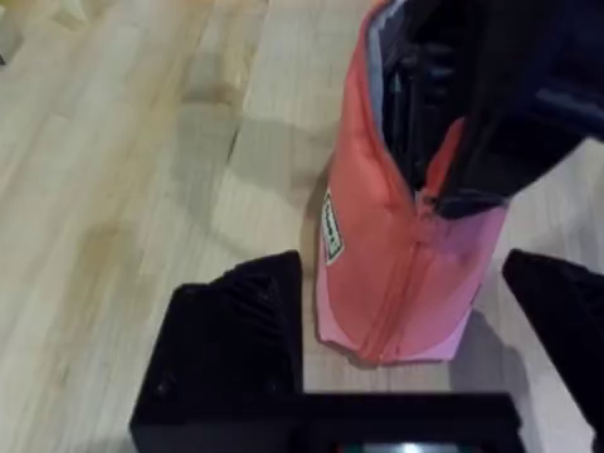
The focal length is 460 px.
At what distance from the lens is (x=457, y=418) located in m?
0.100

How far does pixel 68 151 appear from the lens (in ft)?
1.025

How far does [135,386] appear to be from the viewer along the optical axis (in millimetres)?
242

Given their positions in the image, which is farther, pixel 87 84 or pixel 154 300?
pixel 87 84

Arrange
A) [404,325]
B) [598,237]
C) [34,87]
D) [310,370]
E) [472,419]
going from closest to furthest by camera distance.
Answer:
[472,419] < [404,325] < [310,370] < [598,237] < [34,87]

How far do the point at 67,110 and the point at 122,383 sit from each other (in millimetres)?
202

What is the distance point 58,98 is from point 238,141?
0.451 ft

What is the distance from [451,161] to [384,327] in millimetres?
96

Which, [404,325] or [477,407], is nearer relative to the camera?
[477,407]

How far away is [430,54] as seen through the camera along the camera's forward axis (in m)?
0.175

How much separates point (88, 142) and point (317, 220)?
168 millimetres

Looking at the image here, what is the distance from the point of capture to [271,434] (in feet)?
0.349

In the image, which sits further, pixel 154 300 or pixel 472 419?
pixel 154 300

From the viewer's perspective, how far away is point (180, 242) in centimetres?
28.4

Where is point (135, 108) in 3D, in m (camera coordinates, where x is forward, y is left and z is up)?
(0.333, 0.121, 0.085)

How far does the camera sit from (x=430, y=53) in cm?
17.4

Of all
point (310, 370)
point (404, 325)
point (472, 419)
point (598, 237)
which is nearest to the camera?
point (472, 419)

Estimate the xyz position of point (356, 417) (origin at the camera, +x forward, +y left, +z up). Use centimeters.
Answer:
(10.2, -1.2, -4.3)

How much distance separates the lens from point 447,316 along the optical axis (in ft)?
0.699

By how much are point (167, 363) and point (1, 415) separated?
163 millimetres

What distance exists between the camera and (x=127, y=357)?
249 millimetres

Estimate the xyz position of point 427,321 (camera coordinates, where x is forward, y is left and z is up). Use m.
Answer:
(0.211, -0.058, -0.044)

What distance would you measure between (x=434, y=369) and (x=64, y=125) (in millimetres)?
293
